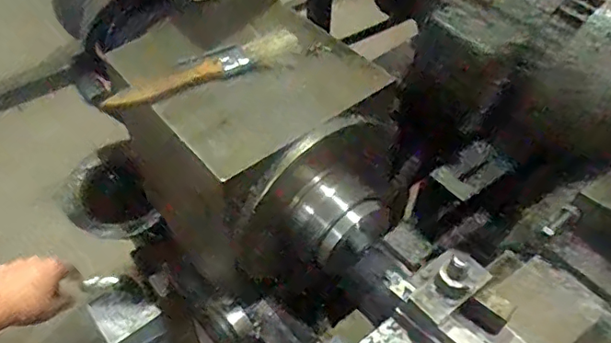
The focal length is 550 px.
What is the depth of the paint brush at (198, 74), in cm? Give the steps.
Edge pixels: (98, 105), (298, 41)
True size across the line of sight ≈ 15.9 cm
Apparent size = √((298 - 98)² + (105 - 41)²) = 210 px
Depth = focal length · true size / apparent size = 550 · 15.9 / 210 = 41.6 cm
